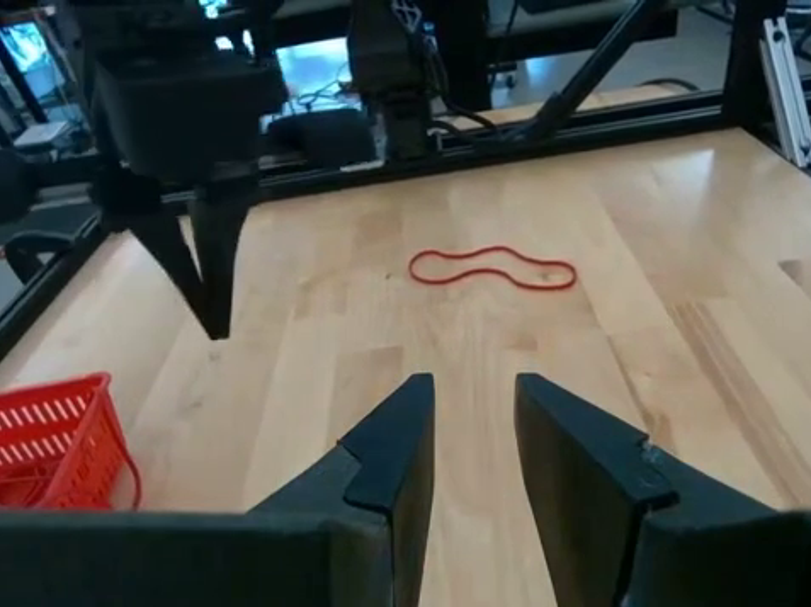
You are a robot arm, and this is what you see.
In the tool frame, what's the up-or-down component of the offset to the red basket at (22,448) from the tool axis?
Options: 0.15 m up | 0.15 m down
0.15 m down

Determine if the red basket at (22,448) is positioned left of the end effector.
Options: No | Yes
Yes

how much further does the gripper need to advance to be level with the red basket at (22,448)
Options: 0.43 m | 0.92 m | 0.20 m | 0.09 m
0.20 m

